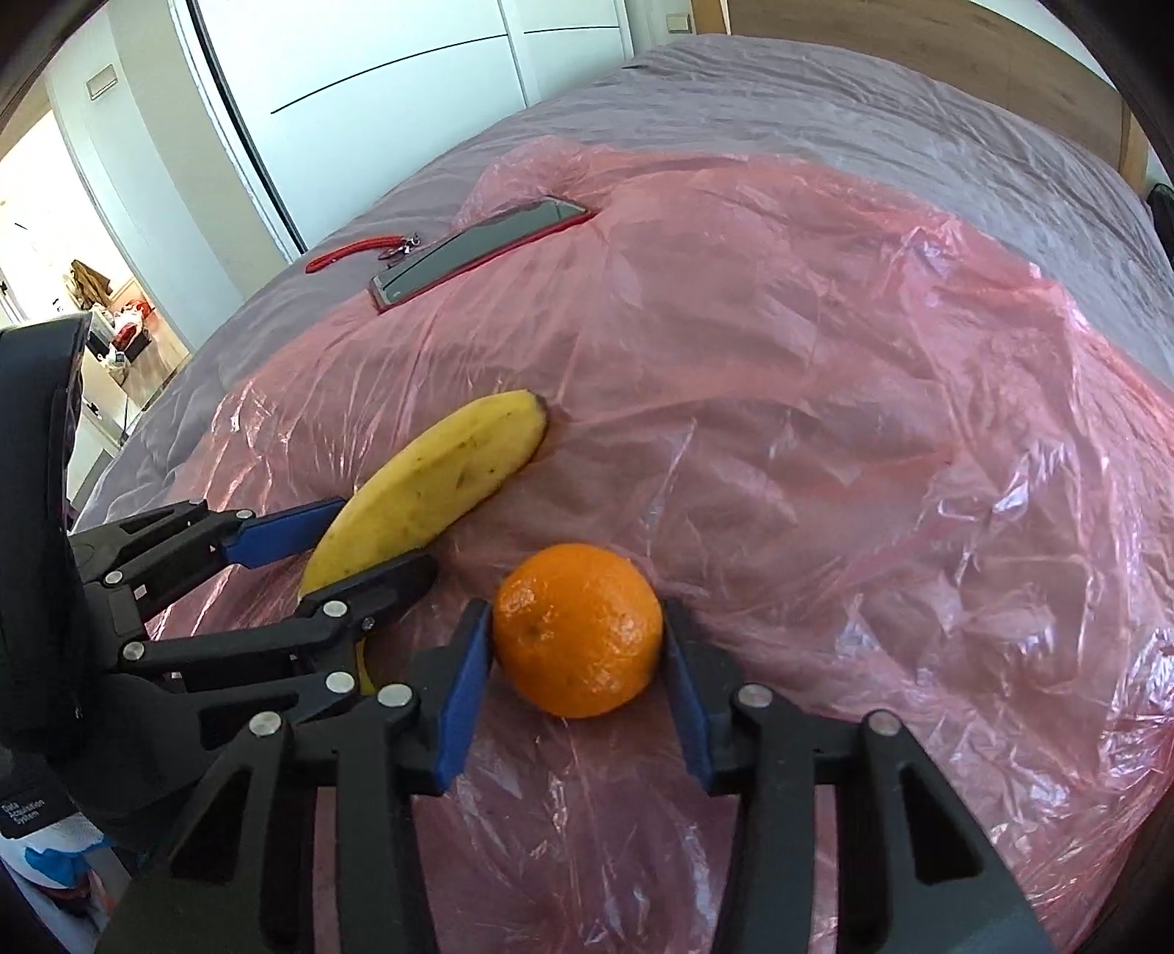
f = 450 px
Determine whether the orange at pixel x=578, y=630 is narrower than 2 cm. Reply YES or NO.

NO.

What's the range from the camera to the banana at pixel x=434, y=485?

13.9 cm.

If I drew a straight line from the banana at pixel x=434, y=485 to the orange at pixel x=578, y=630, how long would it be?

7.1 cm.

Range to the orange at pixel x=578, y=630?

9.5 cm.

